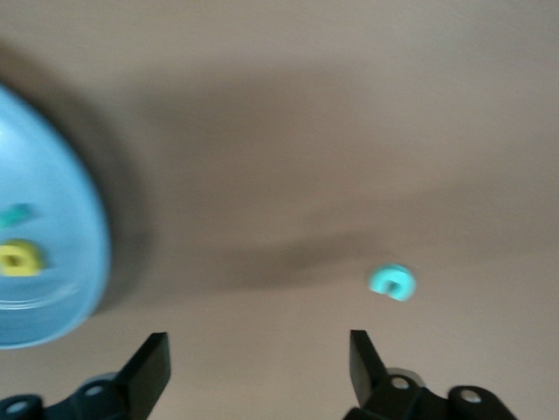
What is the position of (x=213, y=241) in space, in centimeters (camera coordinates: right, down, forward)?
(-4.4, 1.7, 21.7)

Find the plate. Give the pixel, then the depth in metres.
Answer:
(71,263), 0.217 metres

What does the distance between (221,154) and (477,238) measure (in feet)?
0.538

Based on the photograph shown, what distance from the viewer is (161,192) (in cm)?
20.4

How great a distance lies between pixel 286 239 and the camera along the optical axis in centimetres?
21.5

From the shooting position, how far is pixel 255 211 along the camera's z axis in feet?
0.679

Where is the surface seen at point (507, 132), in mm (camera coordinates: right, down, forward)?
(121, -44, 180)

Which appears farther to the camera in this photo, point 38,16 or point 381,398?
point 38,16

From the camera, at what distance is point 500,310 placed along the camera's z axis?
0.761ft

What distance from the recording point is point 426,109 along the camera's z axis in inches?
6.96

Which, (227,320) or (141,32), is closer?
(141,32)

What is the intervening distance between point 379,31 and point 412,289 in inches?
6.25

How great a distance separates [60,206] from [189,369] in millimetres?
158

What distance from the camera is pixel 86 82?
0.177 meters

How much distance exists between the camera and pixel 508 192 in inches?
7.66

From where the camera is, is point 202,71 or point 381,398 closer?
point 381,398

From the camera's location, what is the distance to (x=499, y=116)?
0.579ft

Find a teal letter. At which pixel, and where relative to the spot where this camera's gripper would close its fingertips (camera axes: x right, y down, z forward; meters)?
(16, 216), offset (-0.153, -0.061, 0.042)

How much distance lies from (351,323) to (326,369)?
0.168ft
